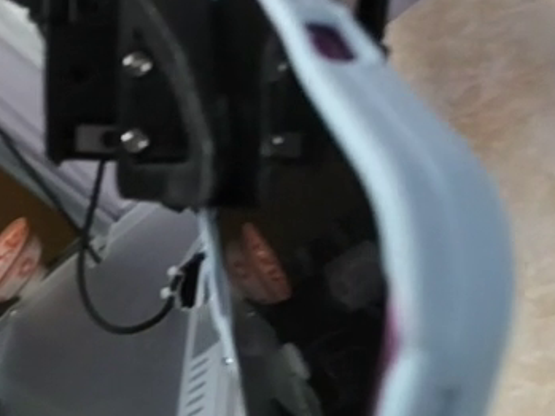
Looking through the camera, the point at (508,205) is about 44.4 centimetres away.
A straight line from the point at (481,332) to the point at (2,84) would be 79.2 centimetres long.
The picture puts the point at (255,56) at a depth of 16.1 centimetres.
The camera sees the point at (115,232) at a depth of 86.1 centimetres.
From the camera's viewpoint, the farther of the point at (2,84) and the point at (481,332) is the point at (2,84).
